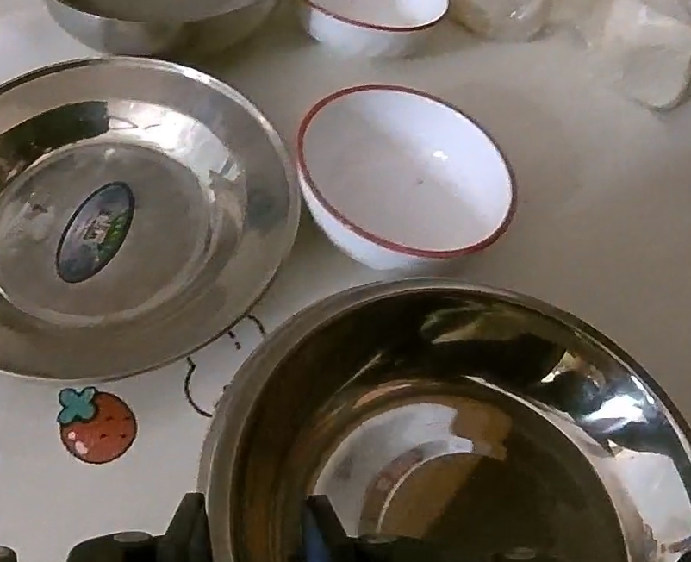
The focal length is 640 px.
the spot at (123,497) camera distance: 8 in
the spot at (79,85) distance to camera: 10 in
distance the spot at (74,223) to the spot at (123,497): 5 in
